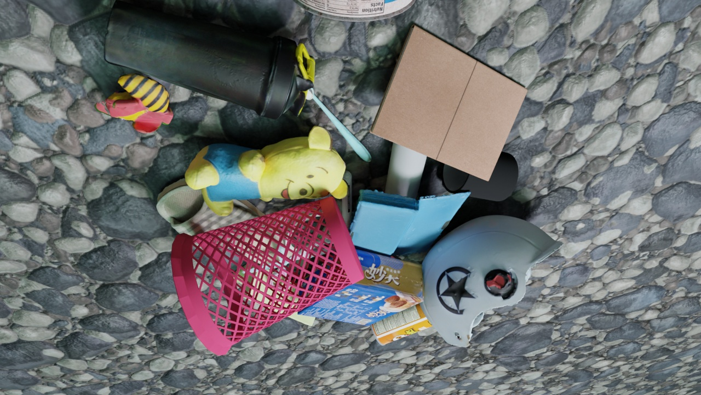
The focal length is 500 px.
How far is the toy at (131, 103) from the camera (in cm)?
60.3
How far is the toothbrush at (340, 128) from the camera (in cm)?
71.1
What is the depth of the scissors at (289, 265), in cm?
87.3
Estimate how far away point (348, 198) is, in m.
0.822
